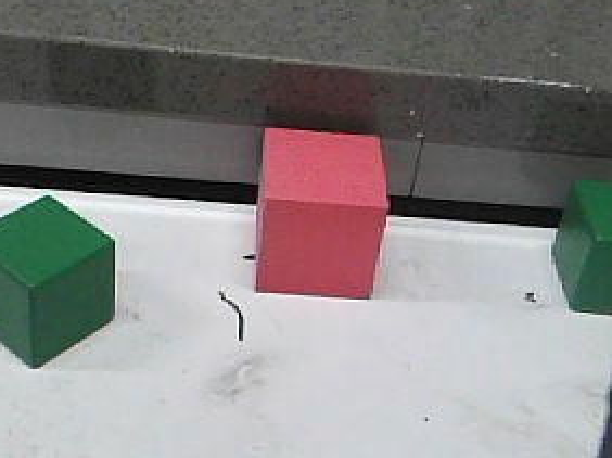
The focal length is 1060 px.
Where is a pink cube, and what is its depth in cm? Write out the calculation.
Pixel: (324, 202)
Opposite edges: (316, 293), (328, 132)
Size in the image = sqrt((328 - 316)^2 + (293 - 132)^2) = 161 px
Real size ≈ 8.1 cm
Distance = focal length * real size / size in the image = 1060 * 8.1 / 161 = 53.3 cm
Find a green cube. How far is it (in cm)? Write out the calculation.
Pixel: (40, 268)
Opposite edges: (4, 217), (79, 336)
Size in the image = sqrt((79 - 4)^2 + (336 - 217)^2) = 141 px
Real size ≈ 6.4 cm
Distance = focal length * real size / size in the image = 1060 * 6.4 / 141 = 48.1 cm
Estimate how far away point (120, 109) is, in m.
0.56
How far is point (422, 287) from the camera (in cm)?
54.5
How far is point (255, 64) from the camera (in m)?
0.54
